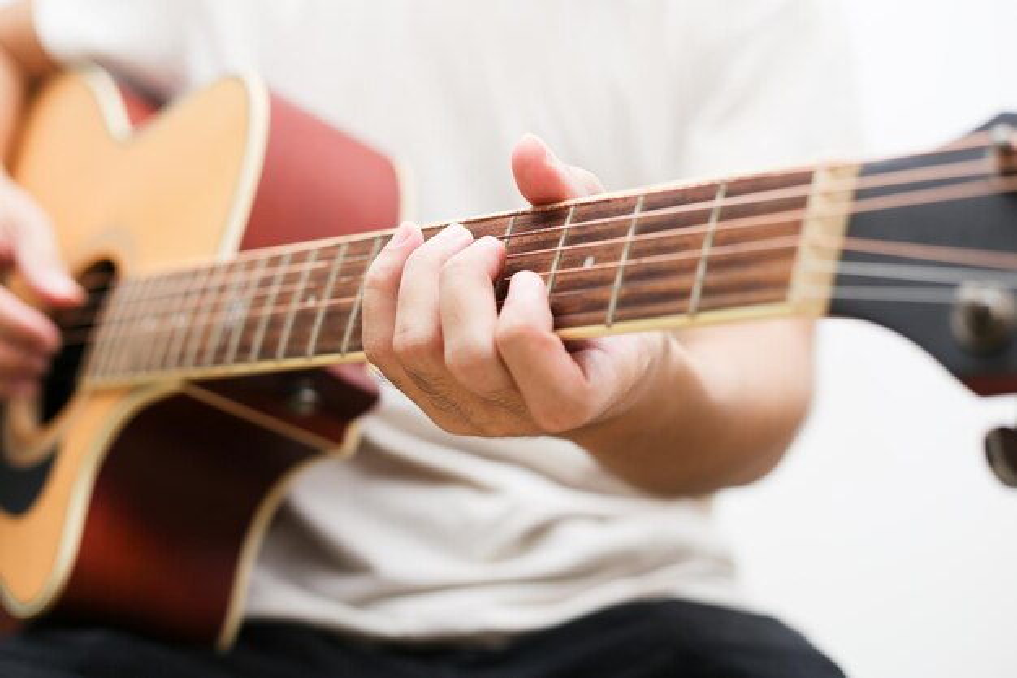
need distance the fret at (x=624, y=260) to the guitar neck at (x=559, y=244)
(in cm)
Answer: ~3.4 cm
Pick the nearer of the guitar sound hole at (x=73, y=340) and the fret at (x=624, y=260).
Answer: The fret.
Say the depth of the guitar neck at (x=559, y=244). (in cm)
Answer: Roughly 67.9 cm from the viewpoint.
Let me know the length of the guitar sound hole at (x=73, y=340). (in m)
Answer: I'd guess 0.101 m.
